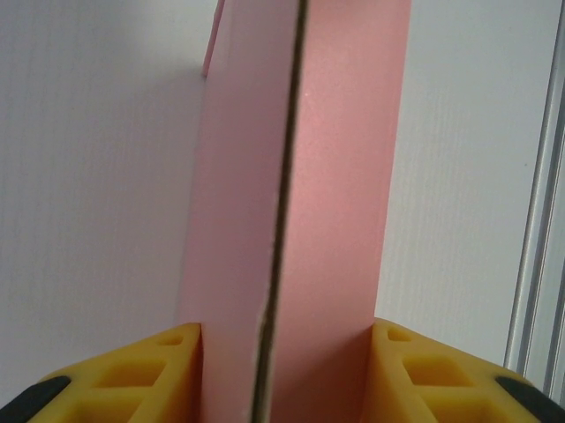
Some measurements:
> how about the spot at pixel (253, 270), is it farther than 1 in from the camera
Yes
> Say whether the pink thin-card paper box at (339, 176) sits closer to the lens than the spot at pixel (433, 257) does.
Yes
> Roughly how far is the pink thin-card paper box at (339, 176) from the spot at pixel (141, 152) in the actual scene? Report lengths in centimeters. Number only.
11.6
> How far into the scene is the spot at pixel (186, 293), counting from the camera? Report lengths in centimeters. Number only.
14.1
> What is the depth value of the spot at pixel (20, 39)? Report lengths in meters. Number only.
0.142
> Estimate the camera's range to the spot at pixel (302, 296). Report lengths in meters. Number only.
0.071
